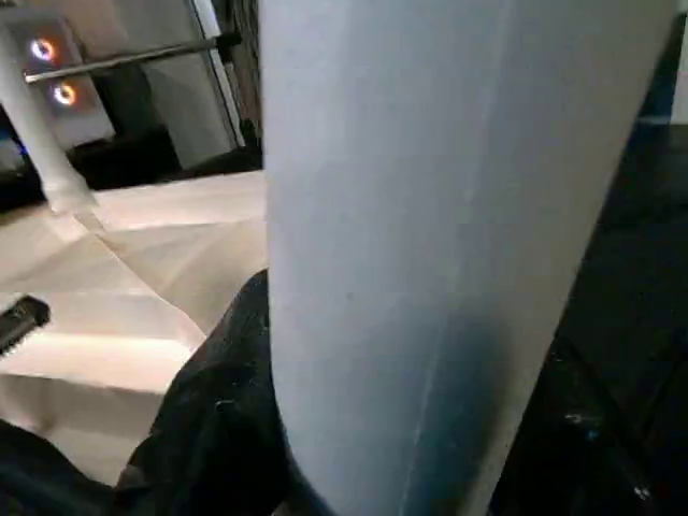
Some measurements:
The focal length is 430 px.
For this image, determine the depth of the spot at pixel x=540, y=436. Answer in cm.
about 6.6 centimetres
